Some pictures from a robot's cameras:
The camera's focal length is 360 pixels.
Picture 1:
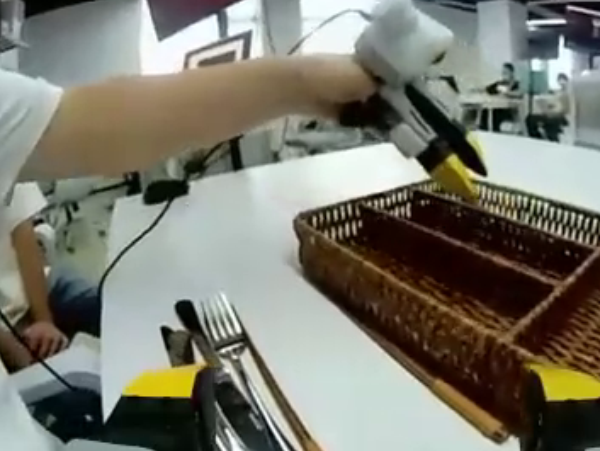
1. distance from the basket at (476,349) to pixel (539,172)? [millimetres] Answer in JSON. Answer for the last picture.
{"result_mm": 629}
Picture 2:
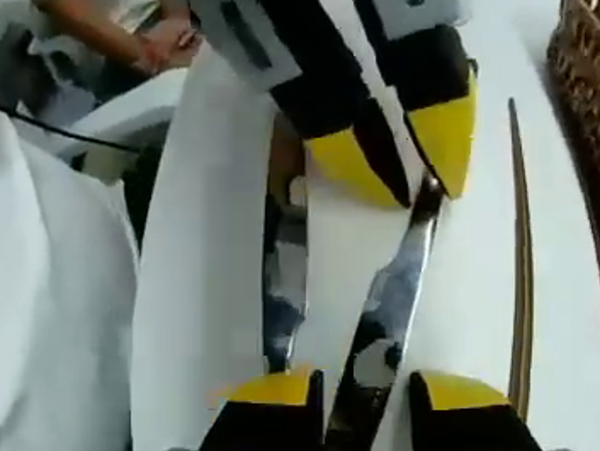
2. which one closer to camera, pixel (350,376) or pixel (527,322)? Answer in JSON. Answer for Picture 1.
{"result": "pixel (527,322)"}
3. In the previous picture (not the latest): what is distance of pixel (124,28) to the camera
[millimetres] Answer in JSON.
{"result_mm": 3248}
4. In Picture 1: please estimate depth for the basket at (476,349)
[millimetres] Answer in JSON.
{"result_mm": 175}
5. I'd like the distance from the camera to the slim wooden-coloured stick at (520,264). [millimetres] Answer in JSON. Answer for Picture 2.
{"result_mm": 119}
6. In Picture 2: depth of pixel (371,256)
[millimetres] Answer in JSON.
{"result_mm": 136}
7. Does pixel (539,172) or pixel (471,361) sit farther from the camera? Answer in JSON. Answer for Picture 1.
{"result": "pixel (539,172)"}
